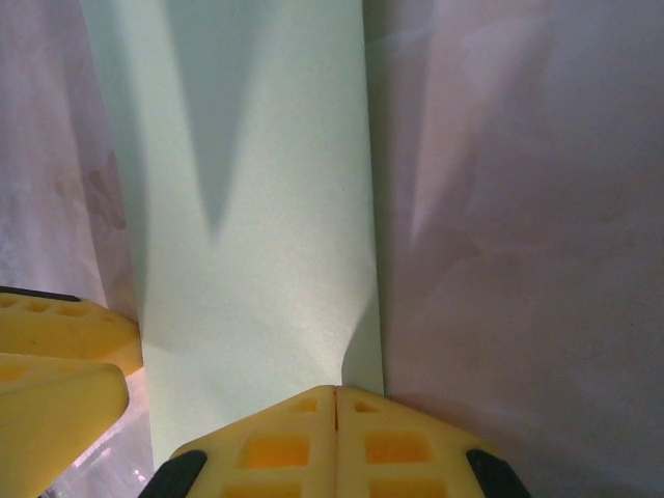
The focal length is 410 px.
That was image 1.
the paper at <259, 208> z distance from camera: 9.3 cm
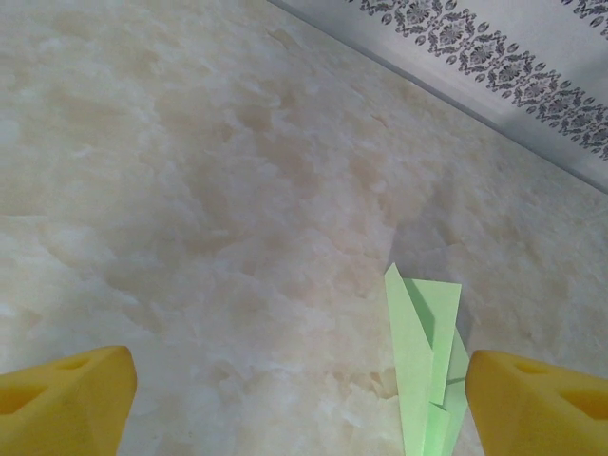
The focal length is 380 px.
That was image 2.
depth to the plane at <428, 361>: 28.9 cm
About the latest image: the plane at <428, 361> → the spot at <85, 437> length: 26.5 cm
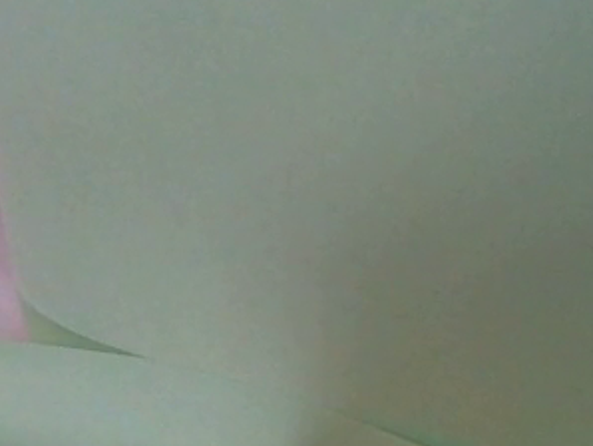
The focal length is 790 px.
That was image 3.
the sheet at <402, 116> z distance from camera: 6.8 cm
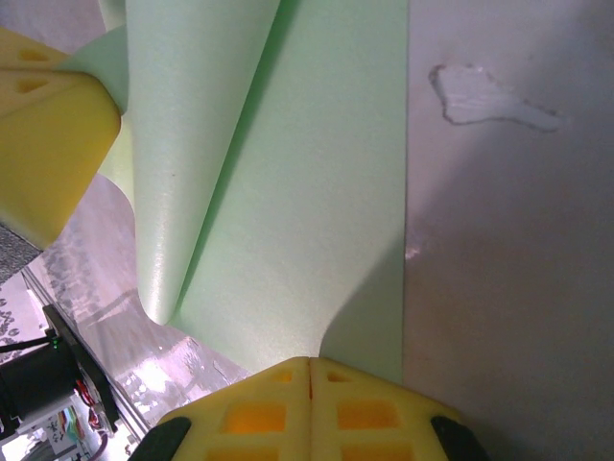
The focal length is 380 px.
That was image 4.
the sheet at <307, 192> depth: 7.4 cm
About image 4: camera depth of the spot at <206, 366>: 14.6 cm
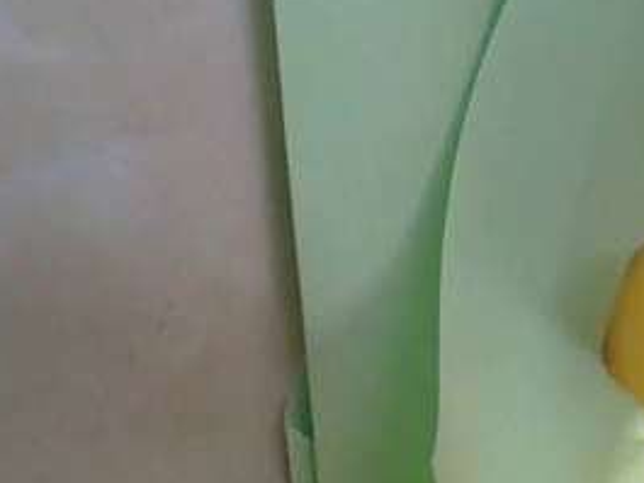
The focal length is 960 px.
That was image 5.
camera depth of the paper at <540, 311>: 10.2 cm
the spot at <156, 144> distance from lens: 7.1 cm
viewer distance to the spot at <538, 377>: 10.3 cm
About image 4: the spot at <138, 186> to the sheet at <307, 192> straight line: 4.6 cm
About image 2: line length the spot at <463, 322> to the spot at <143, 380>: 31.1 cm
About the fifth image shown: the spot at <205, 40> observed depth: 7.3 cm
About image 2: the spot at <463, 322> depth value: 38.8 cm
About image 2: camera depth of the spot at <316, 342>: 30.2 cm
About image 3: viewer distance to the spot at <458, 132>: 6.5 cm
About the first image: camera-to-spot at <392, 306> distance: 7.8 cm
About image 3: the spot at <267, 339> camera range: 8.6 cm
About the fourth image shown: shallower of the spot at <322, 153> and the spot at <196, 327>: The spot at <322, 153>
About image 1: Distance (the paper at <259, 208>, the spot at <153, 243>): 5.4 cm
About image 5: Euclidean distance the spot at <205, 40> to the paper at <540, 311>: 4.8 cm
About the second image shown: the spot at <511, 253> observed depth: 48.4 cm
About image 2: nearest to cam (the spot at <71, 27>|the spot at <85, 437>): The spot at <85, 437>
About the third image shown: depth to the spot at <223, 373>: 9.3 cm
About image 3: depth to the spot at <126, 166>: 9.6 cm
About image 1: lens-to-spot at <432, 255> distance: 7.0 cm
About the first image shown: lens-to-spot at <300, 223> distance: 8.6 cm
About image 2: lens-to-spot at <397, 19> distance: 50.3 cm
